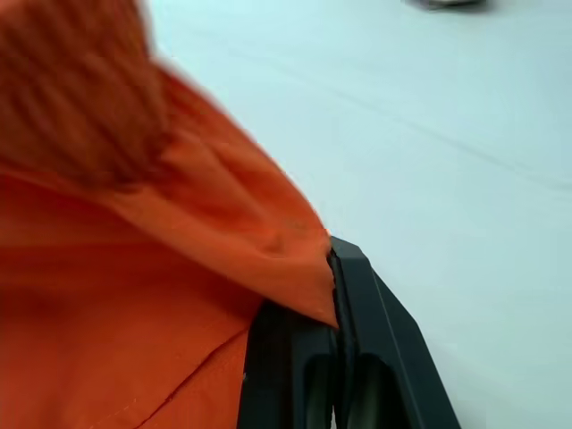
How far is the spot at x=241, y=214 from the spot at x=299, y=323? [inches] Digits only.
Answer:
1
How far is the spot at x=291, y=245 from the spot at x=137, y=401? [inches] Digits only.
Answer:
2
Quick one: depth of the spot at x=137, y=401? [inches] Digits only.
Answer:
3
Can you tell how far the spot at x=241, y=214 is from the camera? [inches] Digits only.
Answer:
3
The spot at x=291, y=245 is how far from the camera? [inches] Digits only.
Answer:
3
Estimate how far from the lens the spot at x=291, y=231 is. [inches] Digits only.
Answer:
3
